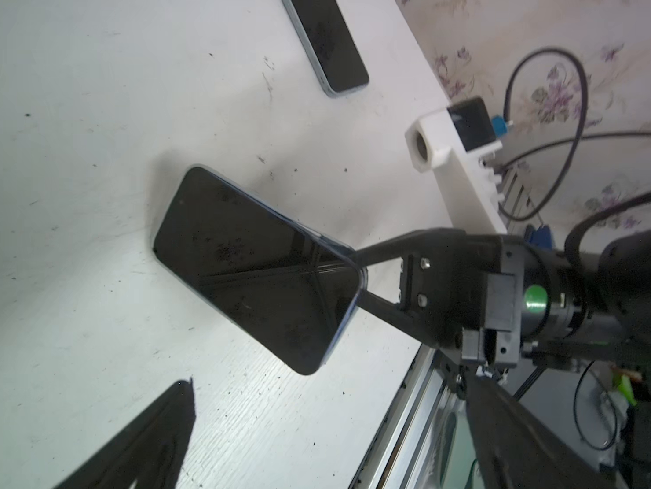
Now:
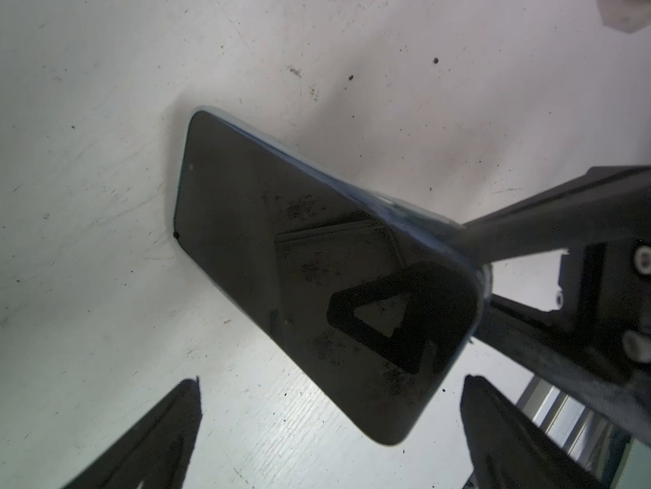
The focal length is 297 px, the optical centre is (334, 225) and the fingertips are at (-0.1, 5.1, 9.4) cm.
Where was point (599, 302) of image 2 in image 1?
[411, 288]
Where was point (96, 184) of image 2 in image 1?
[104, 210]
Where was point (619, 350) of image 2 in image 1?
[416, 305]
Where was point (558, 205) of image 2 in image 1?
[394, 240]
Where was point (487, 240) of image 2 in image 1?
[366, 255]
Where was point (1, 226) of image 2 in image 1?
[11, 231]
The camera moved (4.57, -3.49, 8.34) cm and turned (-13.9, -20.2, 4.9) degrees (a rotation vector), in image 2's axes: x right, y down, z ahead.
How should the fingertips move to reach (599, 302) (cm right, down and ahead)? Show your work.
Same point in image 1: (411, 288)
Lens distortion: small
Corrected for the turn = (411, 288) rotated by (13.9, 20.2, -4.9) degrees = (540, 206)
Disparity in y = 206 − 302 = -96 px
Pixels from centre = 206 − 225 = -19 px
Depth = (focal length × move down − pixels from centre × move ahead) / disparity = (297 × (-3.49) − (-19) × 8.34) / (-96) = (-1036.53 − (-158.46)) / (-96) = -878.07 / (-96) = 9.1 cm
Right of the camera ≈ 8.1 cm
Down from the camera ≈ 2.2 cm
From the fingertips = (right, down, depth) − fingertips = (8.1, 2.2, 9.1) − (-0.1, 5.1, 9.4) = (8.2, -2.9, -0.3) cm
Between the fingers? no
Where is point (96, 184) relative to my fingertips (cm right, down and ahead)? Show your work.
Same point in image 1: (104, 210)
Lens distortion: small
Corrected for the turn = (104, 210) rotated by (13.9, 20.2, -4.9) degrees = (233, 157)
Disparity in x = 233 − 96 = 137 px
Pixels from centre = 233 − 334 = -101 px
Depth = (focal length × move right − pixels from centre × move ahead) / disparity = (297 × 4.57 − (-101) × 8.34) / 137 = (1357.29 − (-842.34)) / 137 = 2199.63 / 137 = 16.1 cm
Right of the camera = (x − centre x) × depth / focal length = (96 − 334) × 16.1 / 297 = -12.9 cm
Down from the camera = (y − centre y) × depth / focal length = (184 − 225) × 16.1 / 297 = -2.2 cm
From the fingertips = (right, down, depth) − fingertips = (-12.9, -2.2, 16.1) − (-0.1, 5.1, 9.4) = (-12.8, -7.3, 6.7) cm
Between the fingers? no
